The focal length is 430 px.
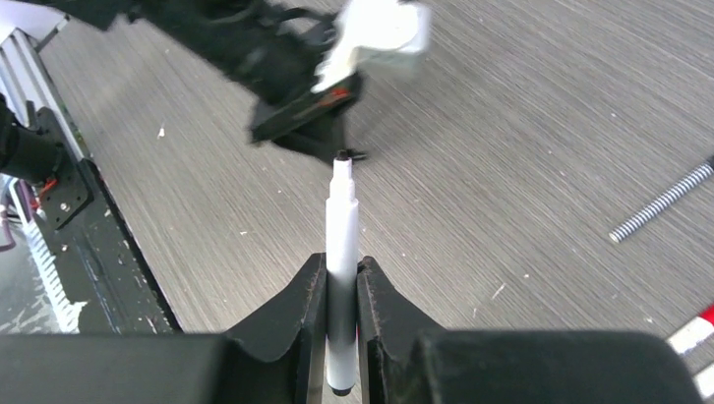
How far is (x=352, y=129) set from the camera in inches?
17.14

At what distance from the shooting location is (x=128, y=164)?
53.0 centimetres

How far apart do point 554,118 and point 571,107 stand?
17 millimetres

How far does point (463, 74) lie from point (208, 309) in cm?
34.6

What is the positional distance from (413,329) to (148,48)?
0.626 m

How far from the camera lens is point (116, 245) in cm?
49.6

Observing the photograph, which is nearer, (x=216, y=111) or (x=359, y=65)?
(x=359, y=65)

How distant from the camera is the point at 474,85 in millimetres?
405

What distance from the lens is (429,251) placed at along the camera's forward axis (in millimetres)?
374

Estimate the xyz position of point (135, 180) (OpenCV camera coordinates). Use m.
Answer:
(-0.274, -0.027, 0.519)

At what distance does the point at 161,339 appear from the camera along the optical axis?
33mm

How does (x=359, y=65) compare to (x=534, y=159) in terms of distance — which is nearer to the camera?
(x=359, y=65)

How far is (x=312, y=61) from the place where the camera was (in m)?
0.293

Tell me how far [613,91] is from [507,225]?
0.469 feet

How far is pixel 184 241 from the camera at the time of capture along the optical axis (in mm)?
467

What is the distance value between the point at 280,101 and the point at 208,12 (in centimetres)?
7.5

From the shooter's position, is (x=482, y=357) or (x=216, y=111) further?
(x=216, y=111)

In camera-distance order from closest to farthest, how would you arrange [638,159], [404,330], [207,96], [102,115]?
1. [404,330]
2. [638,159]
3. [207,96]
4. [102,115]

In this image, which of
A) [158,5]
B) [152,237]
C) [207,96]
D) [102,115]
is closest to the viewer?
[158,5]

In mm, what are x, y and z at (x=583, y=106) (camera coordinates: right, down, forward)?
(193, -81, 366)

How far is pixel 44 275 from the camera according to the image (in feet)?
1.707

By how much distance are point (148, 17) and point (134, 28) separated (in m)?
0.430

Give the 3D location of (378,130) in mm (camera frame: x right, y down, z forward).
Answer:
(21, -71, 425)
